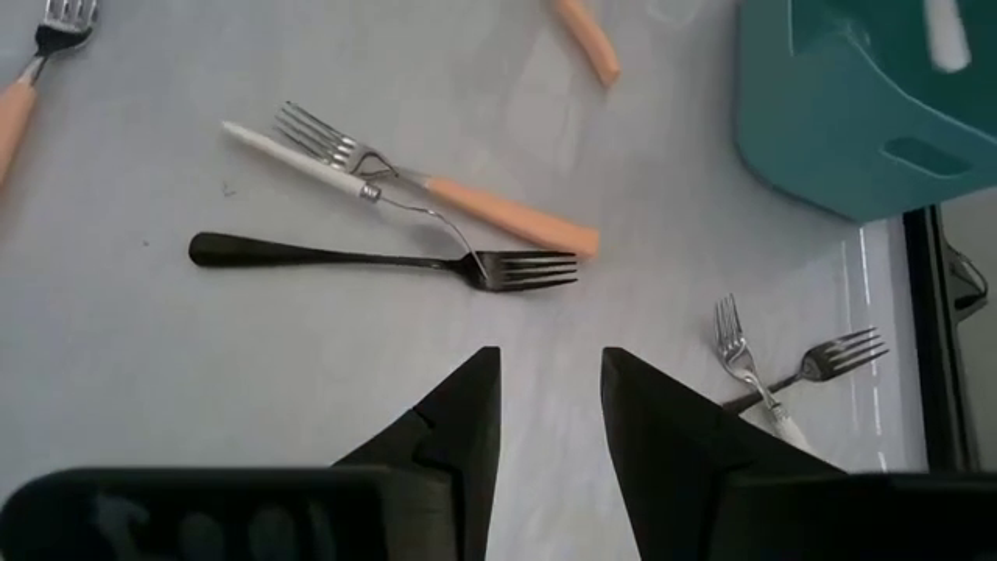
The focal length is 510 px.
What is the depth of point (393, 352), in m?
0.271
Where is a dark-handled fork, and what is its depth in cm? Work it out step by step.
Location: (521, 270)
Edge pixels: (189, 253), (573, 274)
Size in pixels = sqrt((573 - 189)^2 + (274 - 253)^2) = 385 px
Physical size: about 21.2 cm
Distance = focal length * physical size / size in pixels = 510 * 21.2 / 385 = 28.1 cm
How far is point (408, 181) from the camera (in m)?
0.304
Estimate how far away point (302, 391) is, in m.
0.250
